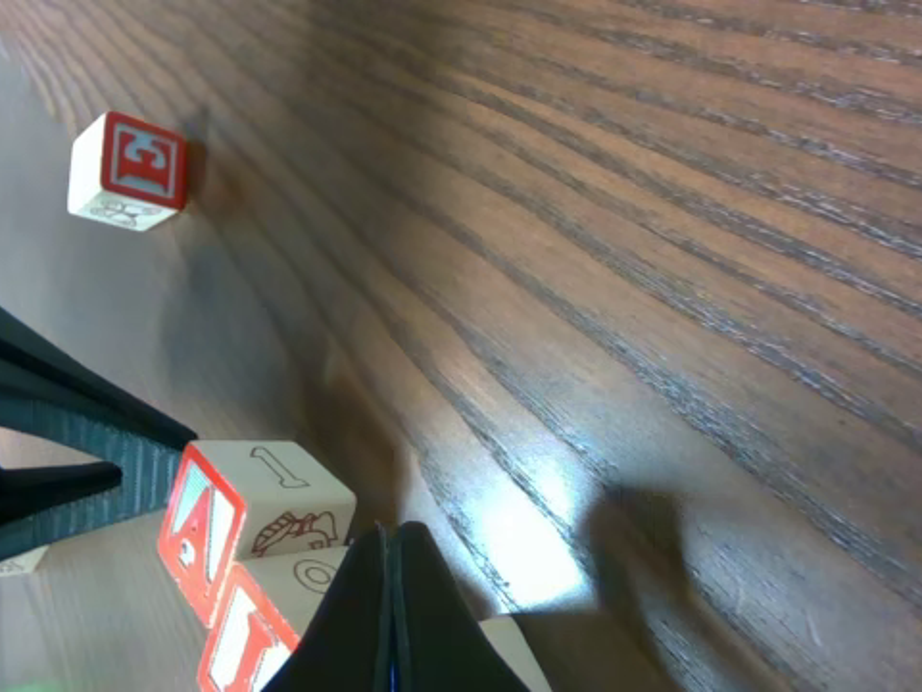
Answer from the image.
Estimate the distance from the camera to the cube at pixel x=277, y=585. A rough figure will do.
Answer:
0.12 m.
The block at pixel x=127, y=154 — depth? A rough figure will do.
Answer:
0.22 m.
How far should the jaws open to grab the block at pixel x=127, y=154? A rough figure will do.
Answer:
0.04 m.
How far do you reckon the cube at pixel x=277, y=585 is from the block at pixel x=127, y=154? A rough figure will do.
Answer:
0.16 m.
